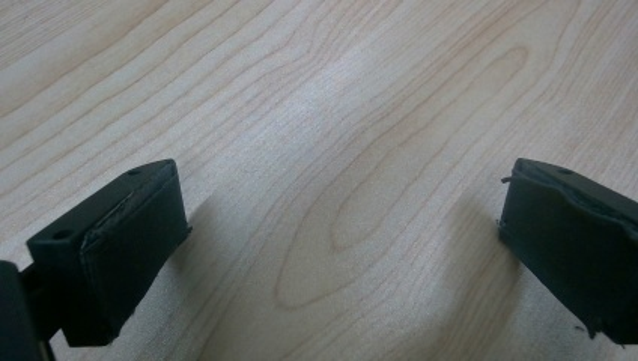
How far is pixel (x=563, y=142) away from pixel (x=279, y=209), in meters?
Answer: 0.098 meters
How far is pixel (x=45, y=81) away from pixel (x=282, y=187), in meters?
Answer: 0.094 meters
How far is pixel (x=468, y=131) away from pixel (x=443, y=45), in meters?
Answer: 0.037 meters
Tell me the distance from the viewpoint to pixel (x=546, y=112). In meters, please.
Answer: 0.114 meters
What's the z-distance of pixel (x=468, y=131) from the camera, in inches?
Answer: 4.4 inches
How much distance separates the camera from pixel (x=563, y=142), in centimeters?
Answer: 10.9 centimeters
